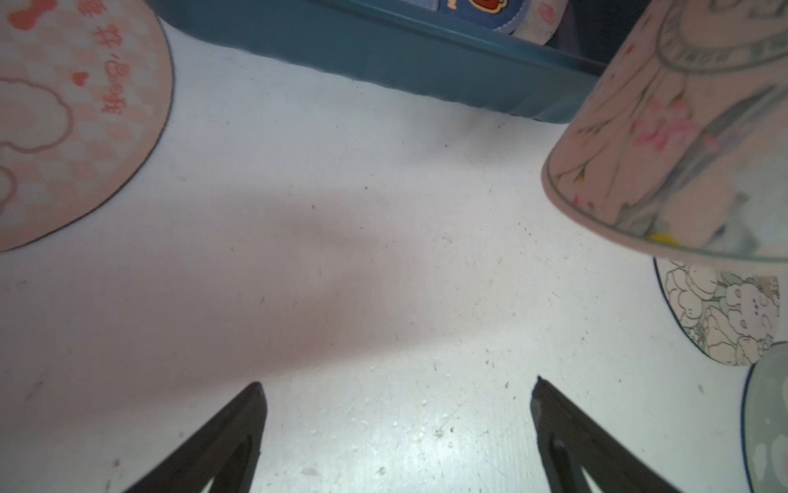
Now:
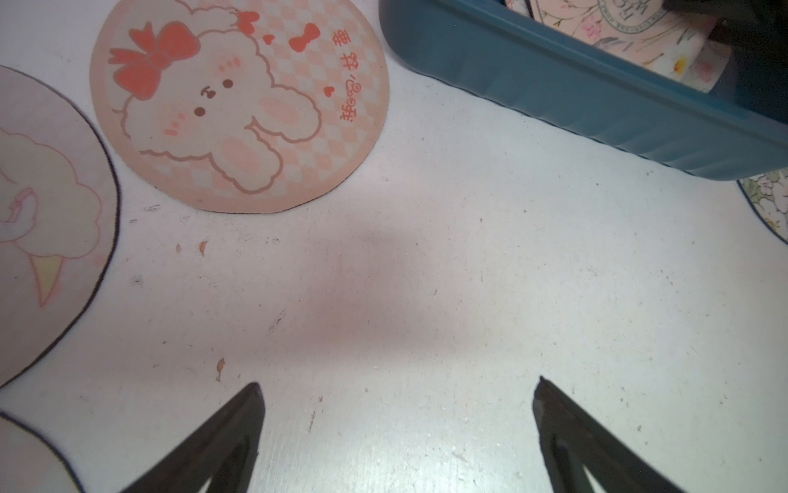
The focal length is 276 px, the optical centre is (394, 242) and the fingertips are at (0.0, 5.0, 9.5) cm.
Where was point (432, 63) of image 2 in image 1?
[219, 34]
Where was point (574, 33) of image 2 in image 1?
out of view
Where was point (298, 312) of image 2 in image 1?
[68, 366]
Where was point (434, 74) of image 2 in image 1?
[232, 45]
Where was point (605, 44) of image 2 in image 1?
out of view
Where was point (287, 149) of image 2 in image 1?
[21, 162]
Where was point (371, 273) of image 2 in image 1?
[172, 296]
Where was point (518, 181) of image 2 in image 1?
[355, 156]
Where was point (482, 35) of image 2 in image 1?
out of view
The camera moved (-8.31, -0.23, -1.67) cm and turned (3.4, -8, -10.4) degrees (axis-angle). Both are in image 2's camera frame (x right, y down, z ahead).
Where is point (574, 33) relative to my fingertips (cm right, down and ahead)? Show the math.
In image 1: out of view, so can't triangulate
Depth: about 20.4 cm
Right of the camera: about 13.3 cm
Down from the camera: about -14.5 cm
From the fingertips = (right, down, depth) - fingertips = (13.3, -14.5, 20.4) - (0.0, 5.0, 9.5) = (13.3, -19.5, 10.9) cm
Would closing now pinch that exact spot? no
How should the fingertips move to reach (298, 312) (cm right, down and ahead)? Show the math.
In image 1: (68, 366)
Lens distortion: small
With the camera's turn undone = (68, 366) rotated by (-3.4, 8, 10.4) degrees = (127, 316)
Disparity in x = 127 - 298 = -171 px
Pixels from centre = 127 - 394 = -267 px
Depth = (focal length * move right - pixels from centre * move ahead) / disparity = (276 * (-8.31) - (-267) * (-1.67)) / (-171) = (-2293.56 - 445.89) / (-171) = -2739.45 / (-171) = 16.0 cm
Right of the camera: about -5.6 cm
Down from the camera: about 3.8 cm
From the fingertips = (right, down, depth) - fingertips = (-5.6, 3.8, 16.0) - (0.0, 5.0, 9.5) = (-5.6, -1.2, 6.5) cm
Would closing now pinch that exact spot? no
